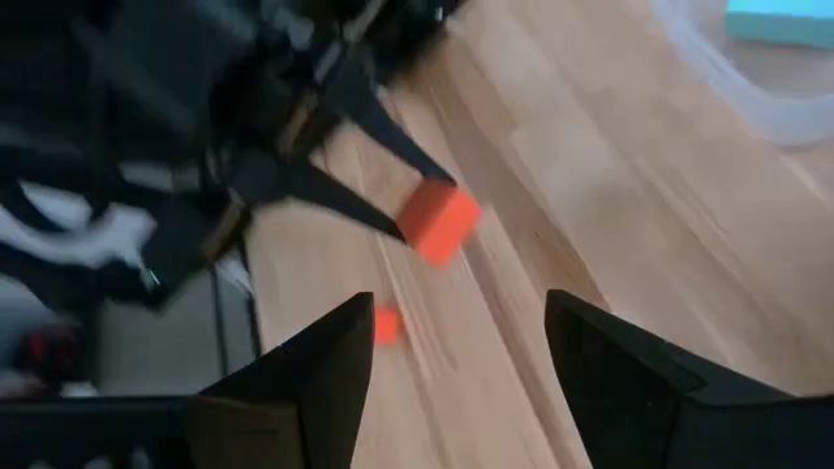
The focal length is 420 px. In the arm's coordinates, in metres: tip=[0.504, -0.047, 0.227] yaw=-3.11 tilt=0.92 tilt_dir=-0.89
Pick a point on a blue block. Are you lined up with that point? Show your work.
Blue block: at (783, 21)
Going straight down, the gripper lands at: (656, 351)
Offset right in the image ≈ 0.105 m
Offset up in the image ≈ 0.181 m
Image right, in the arm's axes = (cos(yaw), sin(yaw)) = (cos(-3.11), sin(-3.11)) = (-1.000, -0.032)
Image up, in the arm's axes = (-sin(yaw), cos(yaw)) = (0.032, -1.000)
Move = offset right · image right + offset up · image up = 0.105 · (-1.000, -0.032) + 0.181 · (0.032, -1.000) = (-0.099, -0.184) m
Goal = tip + move = (0.504, -0.047) + (-0.099, -0.184) = (0.405, -0.231) m
Length of the move = √((-0.099)² + (-0.184)²) = 0.209 m
Lined up (within 0.02 m)? 0.209 ≥ 0.02, so no
